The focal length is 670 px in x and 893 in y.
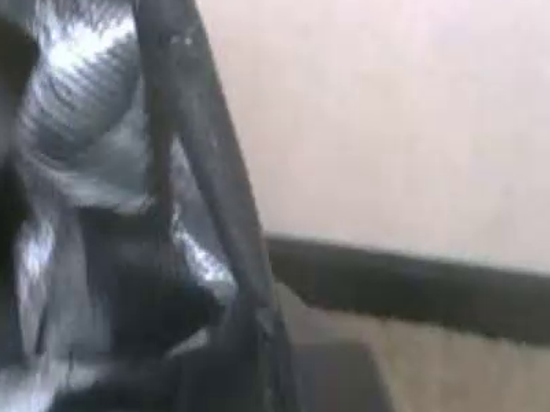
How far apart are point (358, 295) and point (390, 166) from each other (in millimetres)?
88

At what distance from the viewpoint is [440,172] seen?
19.16 inches

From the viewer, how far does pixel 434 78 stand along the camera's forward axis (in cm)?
44.0

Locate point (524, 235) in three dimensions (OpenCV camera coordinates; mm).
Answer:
(181, 18, 507)

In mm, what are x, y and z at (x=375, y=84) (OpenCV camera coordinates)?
(64, -57, 451)

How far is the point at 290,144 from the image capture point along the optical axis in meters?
0.496

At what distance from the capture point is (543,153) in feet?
1.507

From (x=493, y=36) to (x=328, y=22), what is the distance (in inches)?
3.77

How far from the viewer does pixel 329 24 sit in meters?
0.429

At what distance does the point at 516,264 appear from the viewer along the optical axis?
52.7cm

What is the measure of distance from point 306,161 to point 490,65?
0.136 metres

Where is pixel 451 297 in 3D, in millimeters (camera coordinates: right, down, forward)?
(135, 54, 525)

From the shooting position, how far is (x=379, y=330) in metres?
0.529

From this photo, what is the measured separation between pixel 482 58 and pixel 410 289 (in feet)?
0.513

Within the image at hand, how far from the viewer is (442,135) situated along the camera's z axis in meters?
0.466

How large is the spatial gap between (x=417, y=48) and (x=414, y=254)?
14.8cm

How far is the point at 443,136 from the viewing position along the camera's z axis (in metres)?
0.466
